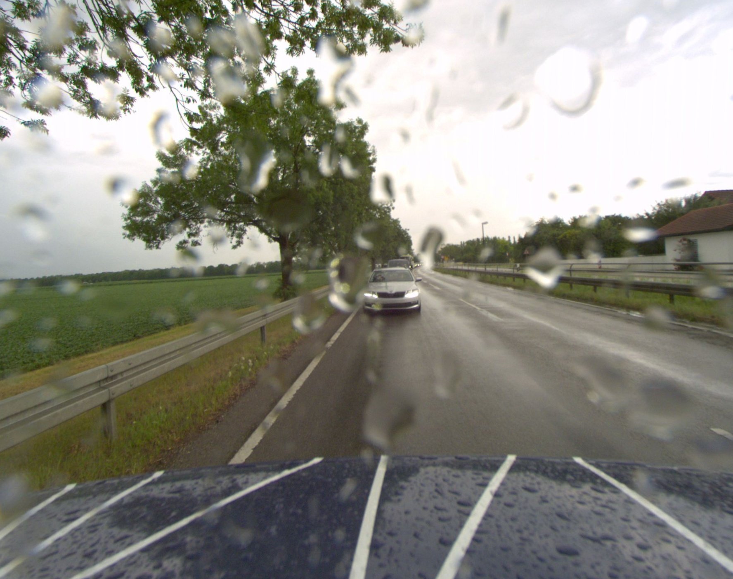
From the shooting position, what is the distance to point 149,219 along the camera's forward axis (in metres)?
16.7

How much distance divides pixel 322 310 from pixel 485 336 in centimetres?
643

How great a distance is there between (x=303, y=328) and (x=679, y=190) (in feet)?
129

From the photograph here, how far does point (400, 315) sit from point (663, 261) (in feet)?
94.0

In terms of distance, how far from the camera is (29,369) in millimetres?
12124

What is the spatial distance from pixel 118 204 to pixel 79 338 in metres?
5.73

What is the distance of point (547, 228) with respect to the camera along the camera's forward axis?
50.3 meters

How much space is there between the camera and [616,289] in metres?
12.0

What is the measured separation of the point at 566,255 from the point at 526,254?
15.5 metres

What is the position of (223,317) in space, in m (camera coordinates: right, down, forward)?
(-8.07, 1.51, 21.95)

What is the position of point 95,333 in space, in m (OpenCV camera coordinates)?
(-12.29, 1.95, 17.96)

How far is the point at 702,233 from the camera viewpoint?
2506 cm

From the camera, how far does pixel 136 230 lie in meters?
16.7

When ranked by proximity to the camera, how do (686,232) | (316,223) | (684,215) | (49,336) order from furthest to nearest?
(684,215), (686,232), (316,223), (49,336)

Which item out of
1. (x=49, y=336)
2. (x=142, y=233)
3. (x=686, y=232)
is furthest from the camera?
(x=686, y=232)

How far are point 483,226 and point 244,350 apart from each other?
3177 centimetres

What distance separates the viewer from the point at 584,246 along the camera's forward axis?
35.8 metres

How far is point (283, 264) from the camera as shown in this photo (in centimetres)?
2122

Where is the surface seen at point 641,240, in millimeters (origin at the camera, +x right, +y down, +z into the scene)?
(25335, -4498, 33075)

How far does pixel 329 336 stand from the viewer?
8966mm

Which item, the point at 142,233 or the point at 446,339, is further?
the point at 142,233

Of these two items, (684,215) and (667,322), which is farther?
(684,215)
